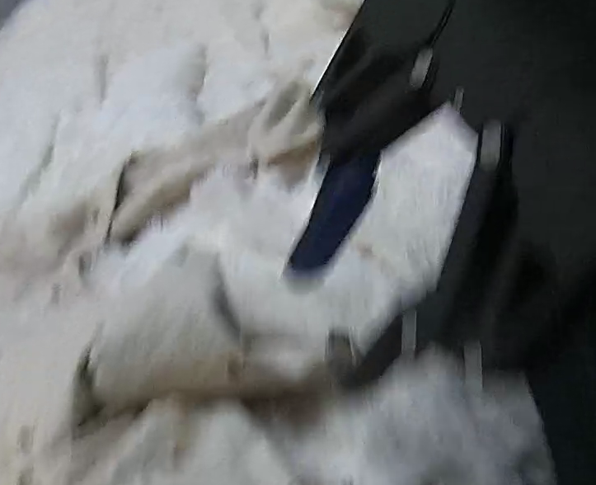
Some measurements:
How far is point (317, 384) from me, looking through this camera (cm)? Return JSON.
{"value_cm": 24.9}
Say how far point (326, 412) is from point (317, 384). Give it in cm. Return JSON.
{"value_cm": 1.2}
Which would the camera see as farther away: point (283, 430) or point (377, 293)? Return JSON.
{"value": "point (377, 293)"}
Between point (321, 369) and point (377, 293), how far is it (cm)? Return JSON.
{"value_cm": 6.4}
distance camera point (192, 333)
Give it in cm. Return JSON.
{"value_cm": 23.9}
Guess how far point (319, 386) is from the lens. Give it in cm. Return JSON.
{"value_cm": 24.9}
